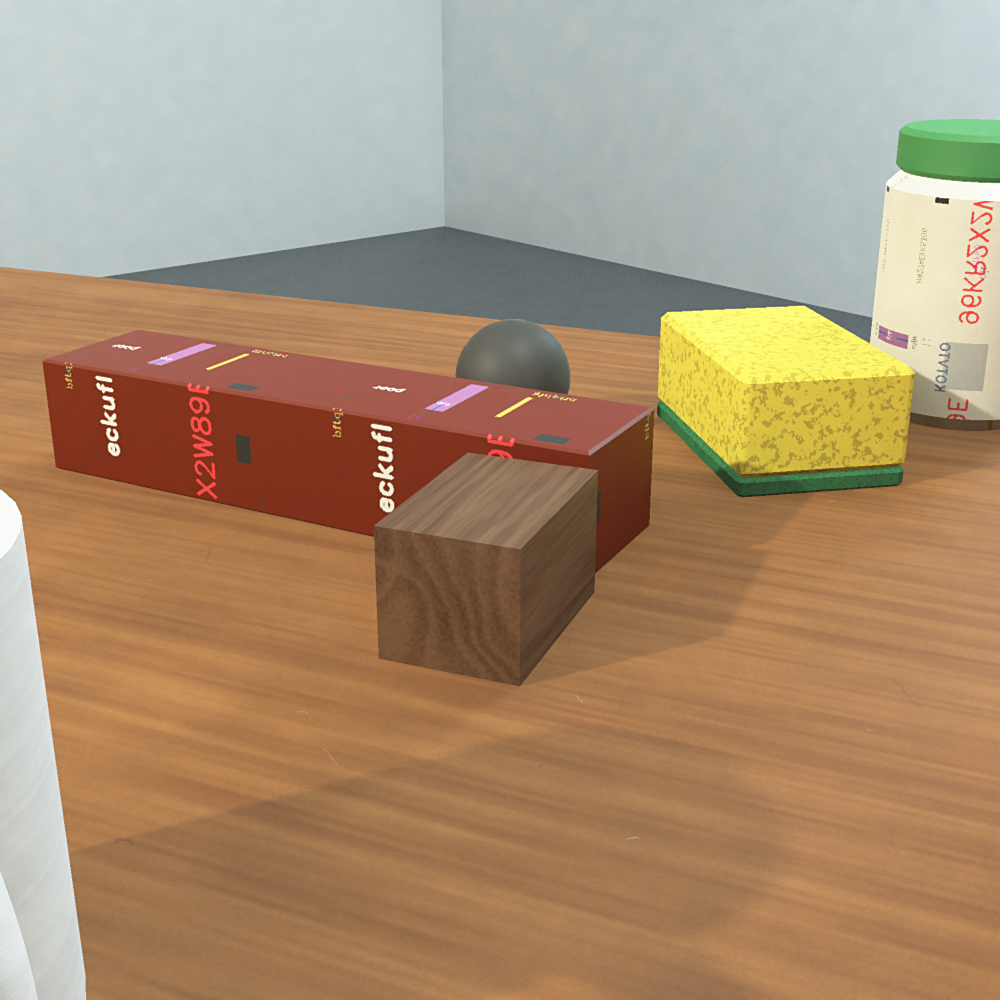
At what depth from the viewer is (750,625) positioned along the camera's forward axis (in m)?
0.336

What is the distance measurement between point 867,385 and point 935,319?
0.227ft

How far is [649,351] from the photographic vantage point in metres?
0.576

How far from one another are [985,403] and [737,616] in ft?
0.582

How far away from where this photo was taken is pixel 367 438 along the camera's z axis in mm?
377

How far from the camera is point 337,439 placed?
382mm

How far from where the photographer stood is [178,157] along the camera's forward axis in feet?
12.172

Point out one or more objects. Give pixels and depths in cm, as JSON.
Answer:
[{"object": "box", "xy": [325, 431], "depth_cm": 38.3}]

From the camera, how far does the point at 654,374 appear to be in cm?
54.4

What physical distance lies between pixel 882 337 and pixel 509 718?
0.255 metres

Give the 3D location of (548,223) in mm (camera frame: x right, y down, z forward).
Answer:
(143, -816, 4006)

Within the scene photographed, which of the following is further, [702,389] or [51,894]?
[702,389]

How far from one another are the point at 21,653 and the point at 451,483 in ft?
0.526

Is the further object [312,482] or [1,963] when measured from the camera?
[312,482]

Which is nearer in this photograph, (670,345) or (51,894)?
(51,894)

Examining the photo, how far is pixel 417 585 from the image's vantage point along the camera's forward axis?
309 mm

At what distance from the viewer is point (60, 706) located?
11.79 inches

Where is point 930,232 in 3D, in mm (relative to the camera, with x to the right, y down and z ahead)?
(144, -90, 455)
